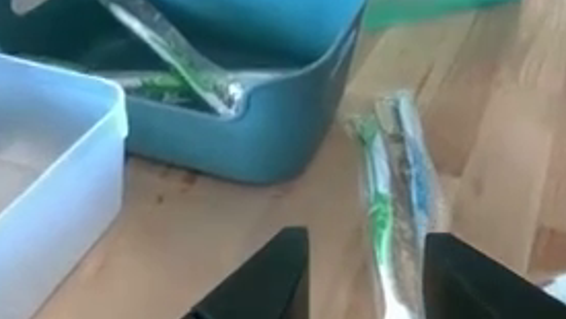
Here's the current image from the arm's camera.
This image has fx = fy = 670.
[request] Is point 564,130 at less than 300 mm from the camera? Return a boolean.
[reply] false
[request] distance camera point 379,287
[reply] approximately 303 mm
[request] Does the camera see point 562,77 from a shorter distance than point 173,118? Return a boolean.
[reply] false
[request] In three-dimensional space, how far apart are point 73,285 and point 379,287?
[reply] approximately 141 mm
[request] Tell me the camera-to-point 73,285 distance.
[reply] approximately 311 mm
